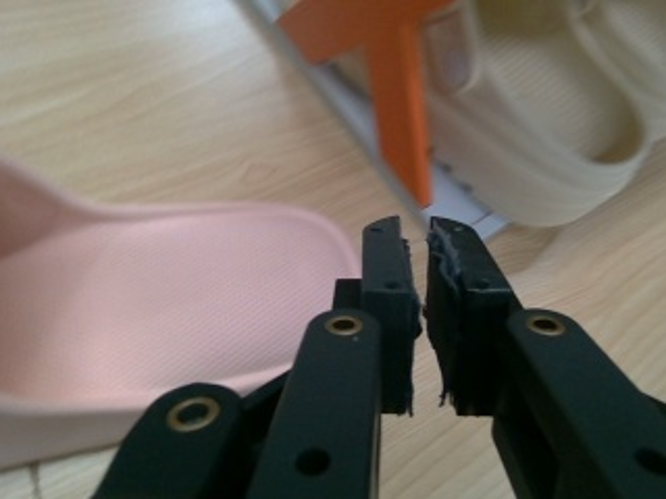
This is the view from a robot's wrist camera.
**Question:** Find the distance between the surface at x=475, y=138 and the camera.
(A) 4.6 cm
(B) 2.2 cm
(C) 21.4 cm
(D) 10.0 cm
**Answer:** C

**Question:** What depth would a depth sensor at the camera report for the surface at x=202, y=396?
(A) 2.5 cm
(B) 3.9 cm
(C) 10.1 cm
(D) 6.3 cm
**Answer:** D

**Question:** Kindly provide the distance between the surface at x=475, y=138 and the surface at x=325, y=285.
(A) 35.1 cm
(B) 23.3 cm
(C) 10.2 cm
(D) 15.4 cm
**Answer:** C

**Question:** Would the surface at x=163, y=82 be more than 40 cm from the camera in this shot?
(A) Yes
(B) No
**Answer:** B

